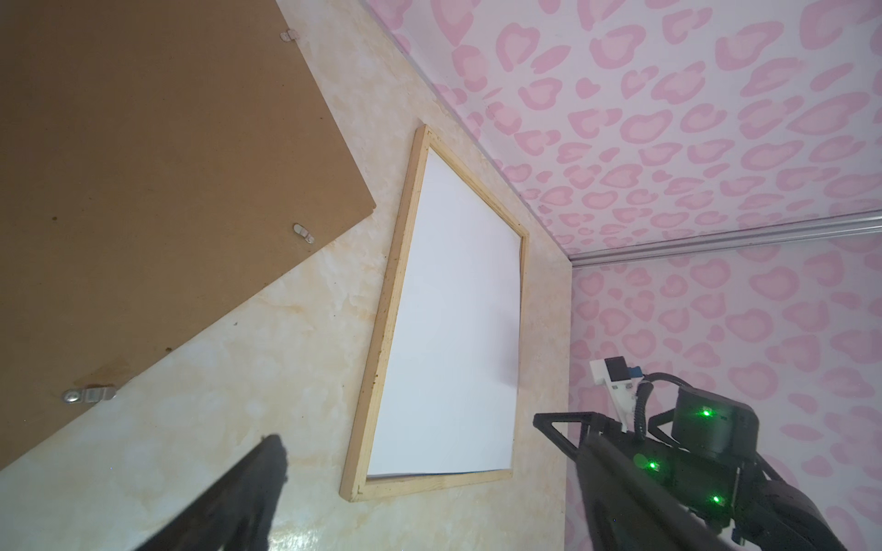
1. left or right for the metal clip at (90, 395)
My answer: left.
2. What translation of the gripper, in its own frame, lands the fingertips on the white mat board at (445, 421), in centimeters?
The gripper should go 2.7 cm right, 28.2 cm down and 24.2 cm forward.
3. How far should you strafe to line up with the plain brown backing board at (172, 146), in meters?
0.191 m left or so.
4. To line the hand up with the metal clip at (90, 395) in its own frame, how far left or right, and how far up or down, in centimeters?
The sideways and vertical offset from the gripper's axis to the metal clip at (90, 395) is 20.9 cm left and 6.1 cm down.
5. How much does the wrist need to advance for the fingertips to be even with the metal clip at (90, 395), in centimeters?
That'd be 8.1 cm.
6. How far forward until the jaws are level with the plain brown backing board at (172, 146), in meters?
Approx. 0.190 m.
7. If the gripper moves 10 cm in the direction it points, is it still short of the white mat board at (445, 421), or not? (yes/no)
yes
